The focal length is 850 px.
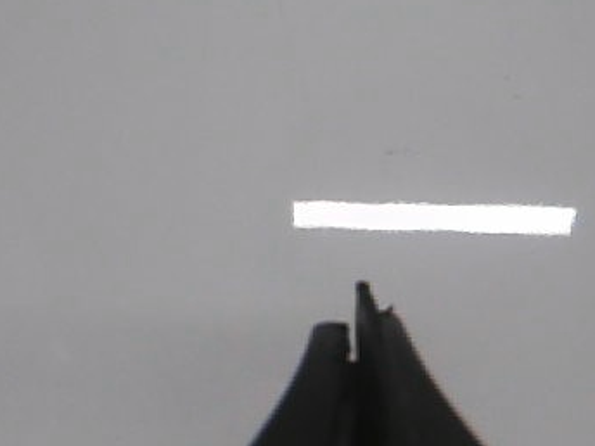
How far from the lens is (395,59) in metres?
0.332

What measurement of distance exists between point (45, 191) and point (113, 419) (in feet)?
0.303

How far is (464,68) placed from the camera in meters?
0.329

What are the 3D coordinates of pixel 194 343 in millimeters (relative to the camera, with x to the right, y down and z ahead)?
(-39, 46, 336)

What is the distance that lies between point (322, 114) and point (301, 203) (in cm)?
3.6

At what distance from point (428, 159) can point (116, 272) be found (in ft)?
0.424

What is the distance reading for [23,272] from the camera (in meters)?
0.344

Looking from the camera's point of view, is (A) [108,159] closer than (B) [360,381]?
No

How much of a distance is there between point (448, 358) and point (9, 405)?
0.554ft

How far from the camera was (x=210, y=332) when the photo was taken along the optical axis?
1.101 ft

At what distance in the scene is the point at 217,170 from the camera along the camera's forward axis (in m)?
0.338

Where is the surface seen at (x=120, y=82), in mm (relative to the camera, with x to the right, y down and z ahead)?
(-71, -57, 344)

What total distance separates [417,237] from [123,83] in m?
0.133

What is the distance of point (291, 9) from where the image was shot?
13.31 inches

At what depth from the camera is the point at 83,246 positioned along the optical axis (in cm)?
34.2

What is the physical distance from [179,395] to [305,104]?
0.122 meters

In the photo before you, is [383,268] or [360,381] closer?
[360,381]

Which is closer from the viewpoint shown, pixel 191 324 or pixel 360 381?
pixel 360 381

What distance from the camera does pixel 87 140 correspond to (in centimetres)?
34.4

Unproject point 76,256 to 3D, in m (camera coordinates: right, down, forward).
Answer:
(-0.086, 0.013, 0.342)

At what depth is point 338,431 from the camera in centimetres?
8.7
